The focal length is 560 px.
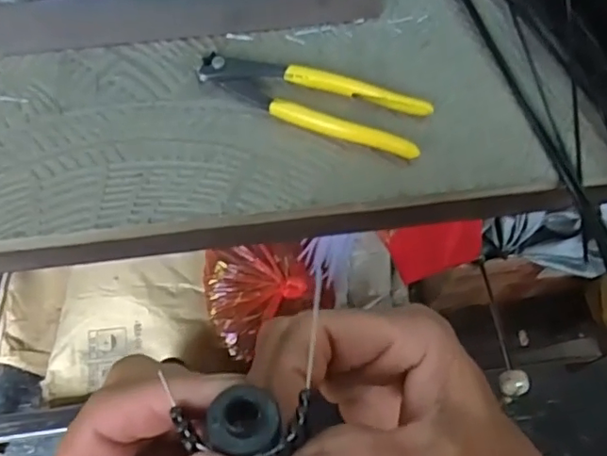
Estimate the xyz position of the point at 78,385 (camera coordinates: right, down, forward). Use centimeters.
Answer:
(-39.1, 27.5, 98.2)

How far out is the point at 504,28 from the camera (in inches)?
17.85

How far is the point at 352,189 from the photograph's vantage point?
37.0cm

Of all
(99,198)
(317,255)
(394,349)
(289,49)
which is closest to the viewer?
(394,349)

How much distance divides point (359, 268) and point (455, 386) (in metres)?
1.011

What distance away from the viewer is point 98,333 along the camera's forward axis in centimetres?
100.8

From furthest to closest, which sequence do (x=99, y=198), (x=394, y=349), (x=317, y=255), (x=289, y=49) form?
(x=317, y=255) > (x=289, y=49) > (x=99, y=198) > (x=394, y=349)

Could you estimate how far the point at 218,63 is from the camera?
40.4 cm

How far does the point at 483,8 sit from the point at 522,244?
614mm

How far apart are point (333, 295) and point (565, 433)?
527 millimetres

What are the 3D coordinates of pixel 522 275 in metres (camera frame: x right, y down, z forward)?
(0.432, 0.094, 1.111)

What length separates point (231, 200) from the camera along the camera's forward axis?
0.360 meters

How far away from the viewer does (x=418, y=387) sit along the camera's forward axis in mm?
183

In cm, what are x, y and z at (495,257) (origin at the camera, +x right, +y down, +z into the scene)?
(34.3, 5.3, 100.9)

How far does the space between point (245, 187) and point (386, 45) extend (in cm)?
17.4

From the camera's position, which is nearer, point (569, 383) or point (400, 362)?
point (400, 362)

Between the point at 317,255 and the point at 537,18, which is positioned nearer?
the point at 537,18

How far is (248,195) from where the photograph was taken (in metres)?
0.363

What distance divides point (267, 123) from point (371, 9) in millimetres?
148

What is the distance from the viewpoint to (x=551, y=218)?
39.62 inches

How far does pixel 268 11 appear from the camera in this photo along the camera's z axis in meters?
0.448

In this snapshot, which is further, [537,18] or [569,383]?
[569,383]

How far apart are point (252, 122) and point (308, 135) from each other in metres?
0.040
